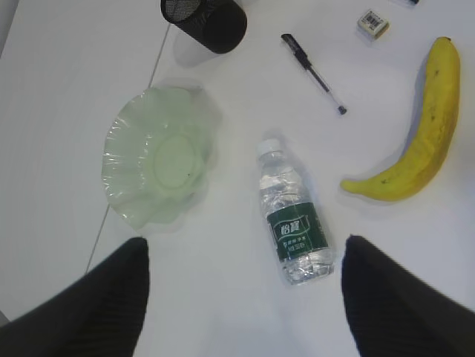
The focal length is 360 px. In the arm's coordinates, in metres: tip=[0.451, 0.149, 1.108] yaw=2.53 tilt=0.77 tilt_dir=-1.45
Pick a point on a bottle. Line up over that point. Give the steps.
Bottle: pixel (304, 252)
Where the gripper would land: (411, 246)
Gap right in the picture: about -0.101 m
Gap up in the picture: about -0.008 m
Picture right, in the arm's axes = (cos(yaw), sin(yaw)) = (cos(2.53), sin(2.53)) = (-0.819, 0.574)
Picture up, in the arm's axes = (-sin(yaw), cos(yaw)) = (-0.574, -0.819)
Move = gap right * picture right + gap up * picture up = -0.101 * (-0.819, 0.574) + (-0.008) * (-0.574, -0.819) = (0.087, -0.051) m
Goal = tip + move = (0.451, 0.149) + (0.087, -0.051) = (0.538, 0.098) m
Distance to move = sqrt(0.087^2 + (-0.051)^2) = 0.101 m
Already lined up (within 0.02 m)? 0.101 >= 0.02, so no
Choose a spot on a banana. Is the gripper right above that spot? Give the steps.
Banana: pixel (403, 180)
Where the gripper would land: (411, 246)
Gap right in the picture: about 0.002 m
Gap up in the picture: about 0.069 m
Picture right, in the arm's axes = (cos(yaw), sin(yaw)) = (cos(2.53), sin(2.53)) = (-0.819, 0.574)
Picture up, in the arm's axes = (-sin(yaw), cos(yaw)) = (-0.574, -0.819)
Move = gap right * picture right + gap up * picture up = 0.002 * (-0.819, 0.574) + 0.069 * (-0.574, -0.819) = (-0.041, -0.055) m
Goal = tip + move = (0.451, 0.149) + (-0.041, -0.055) = (0.410, 0.094) m
Distance to move = sqrt((-0.041)^2 + (-0.055)^2) = 0.069 m
Lined up (within 0.02 m)? 0.069 >= 0.02, so no
